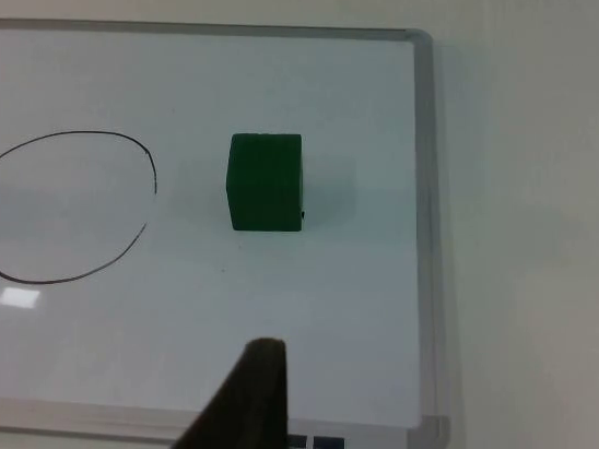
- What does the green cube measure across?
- around 49 millimeters
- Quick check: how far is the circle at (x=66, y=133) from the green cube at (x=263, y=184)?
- around 204 millimeters
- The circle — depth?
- around 542 millimeters
